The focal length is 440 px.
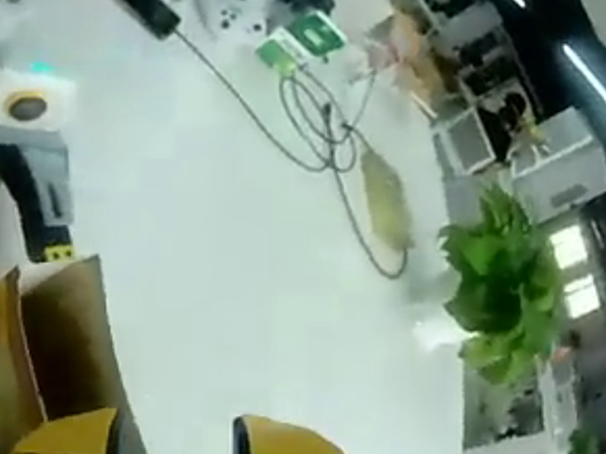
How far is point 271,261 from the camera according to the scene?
1.818ft

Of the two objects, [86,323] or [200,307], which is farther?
[200,307]

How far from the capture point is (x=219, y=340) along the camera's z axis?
1.428 feet

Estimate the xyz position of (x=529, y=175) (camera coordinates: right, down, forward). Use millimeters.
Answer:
(2691, -538, 4657)

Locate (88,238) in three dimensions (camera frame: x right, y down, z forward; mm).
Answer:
(-183, 11, 349)

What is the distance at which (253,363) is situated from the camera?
46.4 cm

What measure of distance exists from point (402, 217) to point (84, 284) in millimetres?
839

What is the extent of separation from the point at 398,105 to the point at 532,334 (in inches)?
38.44

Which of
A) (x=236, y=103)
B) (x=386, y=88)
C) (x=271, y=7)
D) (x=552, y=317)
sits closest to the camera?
(x=236, y=103)

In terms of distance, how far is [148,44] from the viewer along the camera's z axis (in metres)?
0.51

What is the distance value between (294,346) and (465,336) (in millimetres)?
462

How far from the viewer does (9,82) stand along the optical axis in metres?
0.18

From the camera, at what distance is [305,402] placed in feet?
1.68

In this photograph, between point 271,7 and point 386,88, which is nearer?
point 271,7

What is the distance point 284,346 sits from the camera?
51.7 cm

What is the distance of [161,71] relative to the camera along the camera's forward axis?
0.51 meters

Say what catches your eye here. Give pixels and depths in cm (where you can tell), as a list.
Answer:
- mask box [44, 359]
- dark cable [311, 119]
- green plant [502, 286]: 70.2 cm

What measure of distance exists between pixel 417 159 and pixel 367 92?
0.29 m
